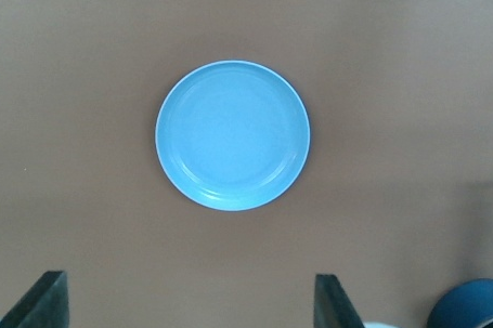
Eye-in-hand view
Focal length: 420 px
**Question:** How much higher or lower than the tool line is the blue plate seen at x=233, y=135, as seen by the wrist camera in cm? Return JSON. Use signs: + is up.
**Answer:** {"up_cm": 0.9}

**Question:** What's the depth to the blue plate in cm? Return JSON.
**Answer:** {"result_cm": 55.5}

**Question:** Figure out whether the blue plate lies left or right of the hand. Return JSON.
**Answer:** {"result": "right"}

